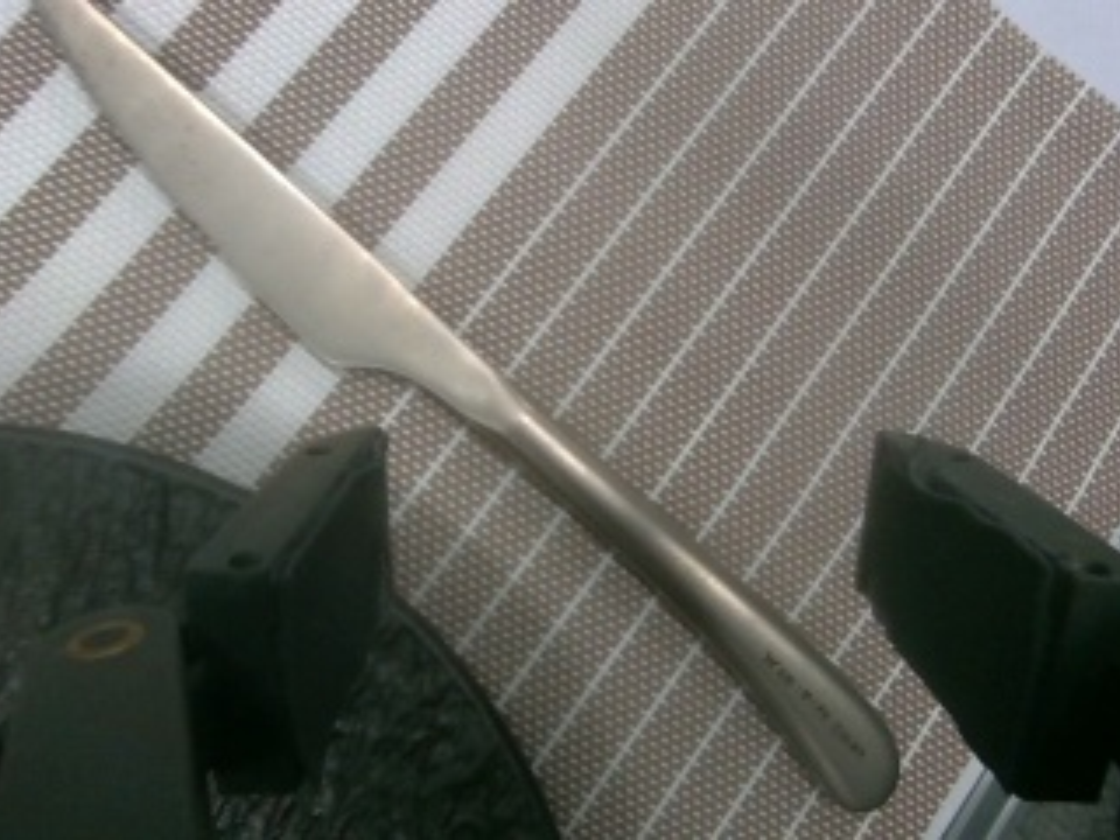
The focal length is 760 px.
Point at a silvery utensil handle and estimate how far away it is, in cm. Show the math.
Pixel: (820, 715)
Endpoints: (546, 417), (888, 792)
Size in pixels = sqrt((888 - 546)^2 + (792 - 417)^2) = 508 px
True size: about 10.0 cm
Depth = focal length * true size / size in pixels = 760 * 10.0 / 508 = 15.0 cm
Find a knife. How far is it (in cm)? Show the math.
Pixel: (306, 271)
Endpoints: (68, 59), (891, 787)
Size in pixels = sqrt((891 - 68)^2 + (787 - 59)^2) = 1099 px
True size: about 21.2 cm
Depth = focal length * true size / size in pixels = 760 * 21.2 / 1099 = 14.7 cm
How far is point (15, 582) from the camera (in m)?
0.122
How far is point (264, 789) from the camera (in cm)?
6.8
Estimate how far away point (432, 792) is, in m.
0.124
